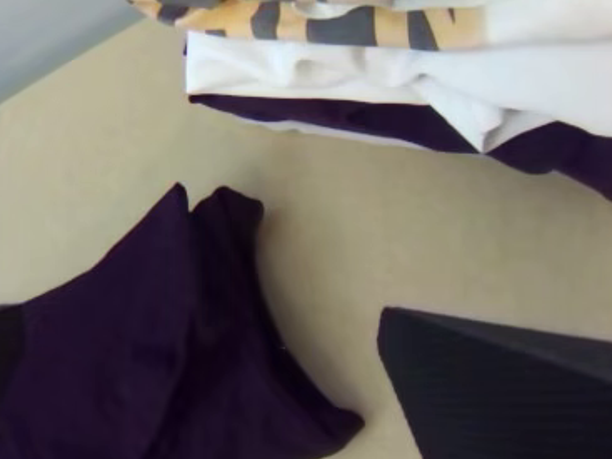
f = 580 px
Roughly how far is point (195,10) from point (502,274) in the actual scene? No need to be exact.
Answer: about 0.23 metres
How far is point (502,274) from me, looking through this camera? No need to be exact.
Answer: about 0.33 metres
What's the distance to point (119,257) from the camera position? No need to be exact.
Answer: about 0.35 metres
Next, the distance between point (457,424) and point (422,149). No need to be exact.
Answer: about 0.30 metres
